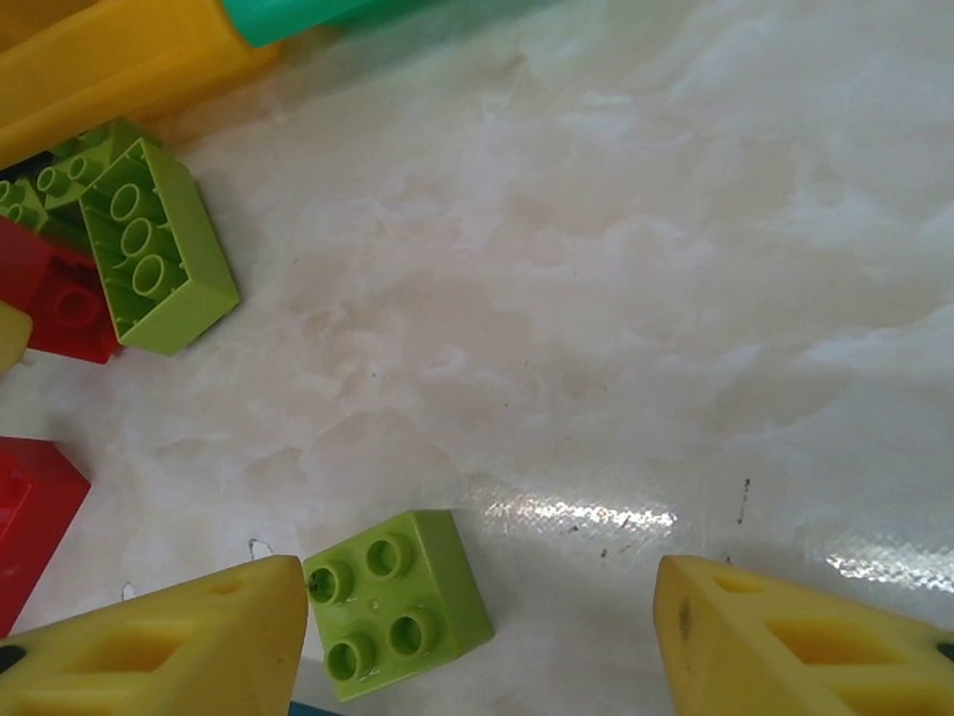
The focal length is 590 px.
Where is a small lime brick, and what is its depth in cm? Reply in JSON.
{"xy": [395, 597], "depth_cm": 12.4}
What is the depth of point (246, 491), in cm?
17.0
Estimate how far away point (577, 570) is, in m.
0.130
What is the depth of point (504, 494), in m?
0.140
